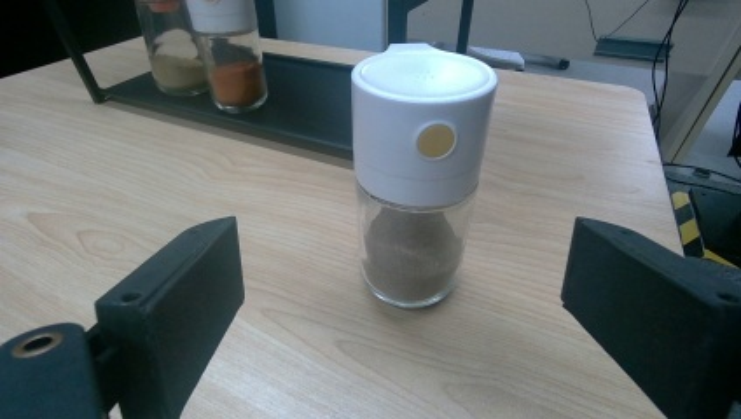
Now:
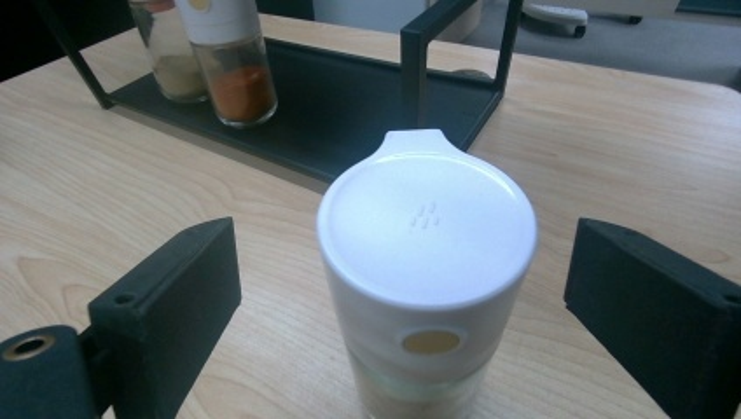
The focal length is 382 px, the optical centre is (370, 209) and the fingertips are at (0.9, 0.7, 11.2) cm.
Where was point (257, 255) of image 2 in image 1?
[260, 202]
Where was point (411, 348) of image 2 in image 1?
[422, 150]
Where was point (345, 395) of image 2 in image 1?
[351, 290]
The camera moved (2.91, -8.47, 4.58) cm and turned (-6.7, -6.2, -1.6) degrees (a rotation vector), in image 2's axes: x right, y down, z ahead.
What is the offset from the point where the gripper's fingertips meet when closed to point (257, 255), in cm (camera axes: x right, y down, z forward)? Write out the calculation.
Same point in image 1: (260, 202)
Lens distortion: small
Without the rotation = (260, 202) rotated by (6.7, 6.2, 1.6) degrees = (304, 155)
Shift in y = 155 - 255 = -100 px
Pixels from centre = 155 - 209 = -54 px
Depth = (focal length * move down - pixels from centre * move ahead) / shift = (382 * (-8.47) - (-54) * 4.58) / (-100) = (-3235.54 - (-247.32)) / (-100) = -2988.22 / (-100) = 29.9 cm
Right of the camera = (x - centre x) * depth / focal length = (257 - 370) * 29.9 / 382 = -8.8 cm
Down from the camera = (y - centre y) * depth / focal length = (255 - 209) * 29.9 / 382 = 3.6 cm
Offset = (right, down, depth) - fingertips = (-8.8, 3.6, 29.9) - (0.9, 0.7, 11.2) = (-9.7, 2.9, 18.7) cm
Would closing now pinch that exact spot? no
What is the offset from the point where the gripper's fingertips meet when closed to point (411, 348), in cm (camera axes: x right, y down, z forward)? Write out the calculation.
Same point in image 1: (422, 150)
Lens distortion: small
Without the rotation = (422, 150) rotated by (6.7, 6.2, 1.6) degrees = (469, 104)
Shift in y = 104 - 348 = -244 px
Pixels from centre = 104 - 209 = -105 px
Depth = (focal length * move down - pixels from centre * move ahead) / shift = (382 * (-8.47) - (-105) * 4.58) / (-244) = (-3235.54 - (-480.9)) / (-244) = -2754.64 / (-244) = 11.3 cm
Right of the camera = (x - centre x) * depth / focal length = (411 - 370) * 11.3 / 382 = 1.2 cm
Down from the camera = (y - centre y) * depth / focal length = (348 - 209) * 11.3 / 382 = 4.1 cm
Offset = (right, down, depth) - fingertips = (1.2, 4.1, 11.3) - (0.9, 0.7, 11.2) = (0.3, 3.4, 0.1) cm
Would closing now pinch that exact spot? no
